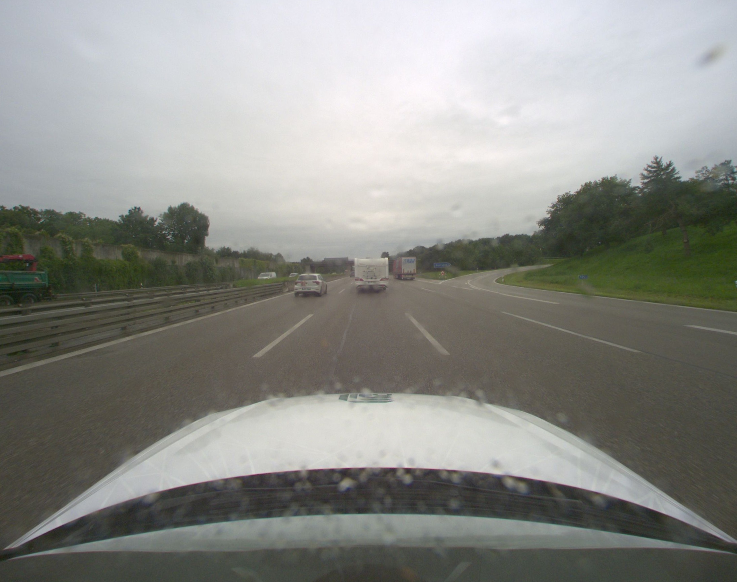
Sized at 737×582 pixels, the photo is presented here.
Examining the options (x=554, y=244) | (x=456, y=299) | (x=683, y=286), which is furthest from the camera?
(x=554, y=244)

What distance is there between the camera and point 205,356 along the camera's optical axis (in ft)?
19.6

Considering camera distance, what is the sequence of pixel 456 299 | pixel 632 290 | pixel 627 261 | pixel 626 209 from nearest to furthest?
pixel 456 299 < pixel 632 290 < pixel 627 261 < pixel 626 209

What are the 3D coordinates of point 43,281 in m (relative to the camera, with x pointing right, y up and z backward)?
(-21.57, 0.66, -21.05)

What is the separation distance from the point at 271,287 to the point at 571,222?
46.0 m

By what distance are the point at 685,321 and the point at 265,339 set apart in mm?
11521

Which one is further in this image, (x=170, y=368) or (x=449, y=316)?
(x=449, y=316)

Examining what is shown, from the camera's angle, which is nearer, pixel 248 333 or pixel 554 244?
pixel 248 333

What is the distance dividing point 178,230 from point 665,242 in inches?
3037

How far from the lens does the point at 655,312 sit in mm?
11428

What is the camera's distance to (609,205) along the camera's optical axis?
43.6 metres

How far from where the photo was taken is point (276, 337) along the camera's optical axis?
7.60 meters

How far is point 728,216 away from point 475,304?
2675 cm

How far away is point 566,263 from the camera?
173ft

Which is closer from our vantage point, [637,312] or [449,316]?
[449,316]

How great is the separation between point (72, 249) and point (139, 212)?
129 ft

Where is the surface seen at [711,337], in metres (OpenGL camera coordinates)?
(7.41, -0.97, -7.33)

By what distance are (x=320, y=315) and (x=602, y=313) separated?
9.68 m

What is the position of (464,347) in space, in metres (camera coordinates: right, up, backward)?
(1.88, -1.10, -6.58)

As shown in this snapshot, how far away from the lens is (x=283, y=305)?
48.4ft

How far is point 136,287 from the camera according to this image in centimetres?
4334

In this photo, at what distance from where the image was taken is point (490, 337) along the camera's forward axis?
754cm

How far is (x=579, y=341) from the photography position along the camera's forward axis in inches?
276
